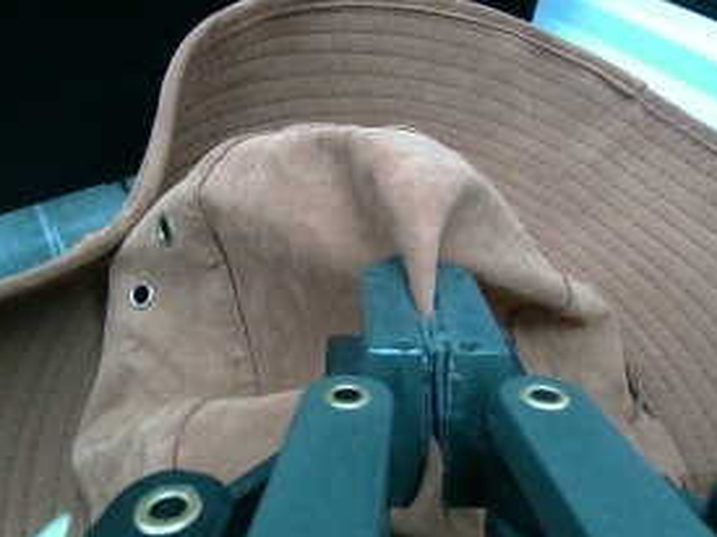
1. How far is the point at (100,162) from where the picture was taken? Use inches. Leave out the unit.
54.9
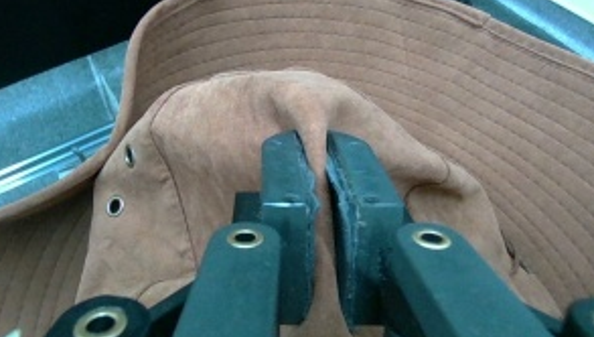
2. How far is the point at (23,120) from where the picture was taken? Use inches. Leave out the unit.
50.9
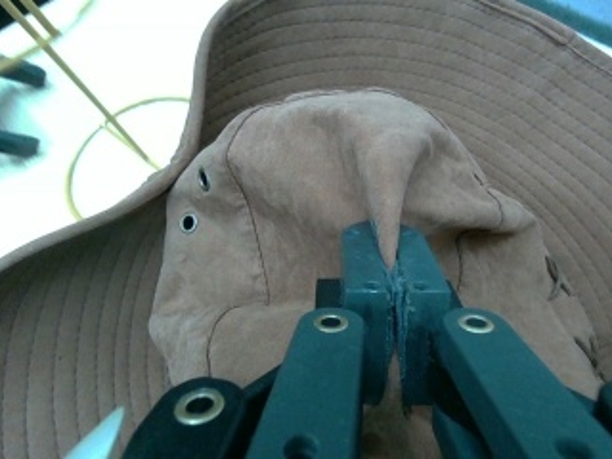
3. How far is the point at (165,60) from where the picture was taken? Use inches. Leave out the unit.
18.3
